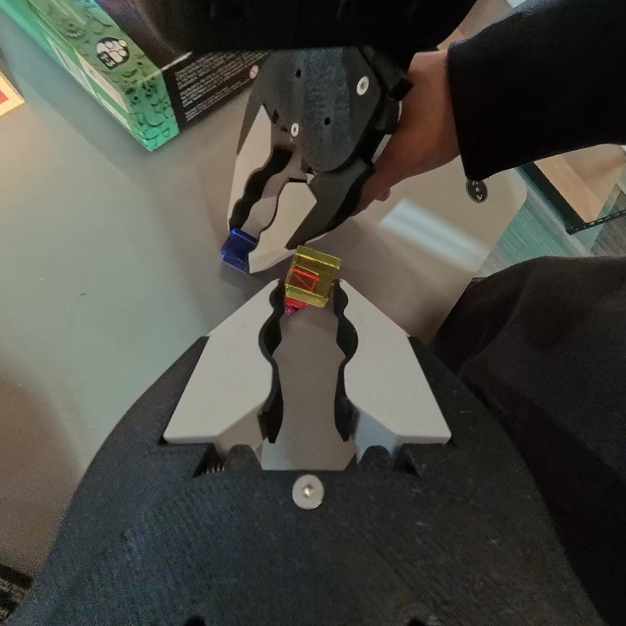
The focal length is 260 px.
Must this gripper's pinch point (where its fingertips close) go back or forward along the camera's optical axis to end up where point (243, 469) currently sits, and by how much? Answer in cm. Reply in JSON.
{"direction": "back", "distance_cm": 9.6}

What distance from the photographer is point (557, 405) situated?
16.8 cm

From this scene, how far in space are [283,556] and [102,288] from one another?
24.1 cm

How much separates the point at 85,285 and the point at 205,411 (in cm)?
21.0

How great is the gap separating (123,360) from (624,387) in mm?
328

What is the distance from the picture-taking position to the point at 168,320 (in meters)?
0.220

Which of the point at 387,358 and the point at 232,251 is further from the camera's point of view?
the point at 232,251

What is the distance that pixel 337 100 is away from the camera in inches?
4.66

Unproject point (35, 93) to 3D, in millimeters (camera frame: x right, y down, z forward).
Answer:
(-225, -178, 213)

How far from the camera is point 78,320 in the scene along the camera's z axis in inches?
7.97

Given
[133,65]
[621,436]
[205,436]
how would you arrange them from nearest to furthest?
[205,436] < [621,436] < [133,65]

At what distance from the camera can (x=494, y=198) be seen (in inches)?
13.49

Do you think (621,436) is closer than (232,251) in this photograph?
Yes

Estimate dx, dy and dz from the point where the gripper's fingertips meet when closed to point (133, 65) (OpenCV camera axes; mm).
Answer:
(-123, -155, 27)

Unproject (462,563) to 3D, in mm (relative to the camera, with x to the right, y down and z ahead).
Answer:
(24, 40, 42)

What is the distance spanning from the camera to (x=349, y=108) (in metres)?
0.116

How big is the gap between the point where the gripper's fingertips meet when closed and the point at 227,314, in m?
0.113

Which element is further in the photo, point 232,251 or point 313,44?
point 232,251

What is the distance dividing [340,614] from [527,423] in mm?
202

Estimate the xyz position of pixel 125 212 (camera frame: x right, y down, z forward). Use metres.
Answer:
(-0.158, -0.084, 0.221)

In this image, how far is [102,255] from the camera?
212 millimetres

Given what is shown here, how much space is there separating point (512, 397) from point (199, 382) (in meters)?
0.221

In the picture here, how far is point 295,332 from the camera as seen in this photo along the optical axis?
24.9cm

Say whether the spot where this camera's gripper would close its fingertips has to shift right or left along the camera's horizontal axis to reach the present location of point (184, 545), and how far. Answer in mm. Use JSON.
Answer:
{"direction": "left", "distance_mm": 21}

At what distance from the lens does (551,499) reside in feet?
0.482

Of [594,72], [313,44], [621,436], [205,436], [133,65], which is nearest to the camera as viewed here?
[205,436]

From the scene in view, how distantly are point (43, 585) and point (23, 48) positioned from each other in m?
0.366
